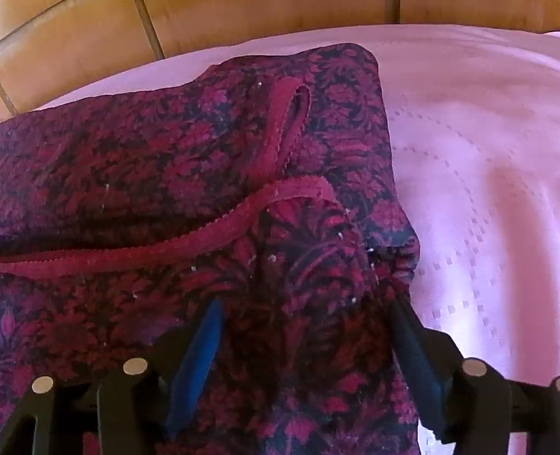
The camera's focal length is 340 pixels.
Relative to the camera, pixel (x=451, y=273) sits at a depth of 156 millimetres.
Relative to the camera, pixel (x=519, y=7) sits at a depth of 333 millimetres.
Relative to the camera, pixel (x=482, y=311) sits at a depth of 142 millimetres.
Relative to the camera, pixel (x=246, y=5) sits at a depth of 390 millimetres.
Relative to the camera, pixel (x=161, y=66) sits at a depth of 432 millimetres.
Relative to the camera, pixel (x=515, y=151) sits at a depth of 201 millimetres.
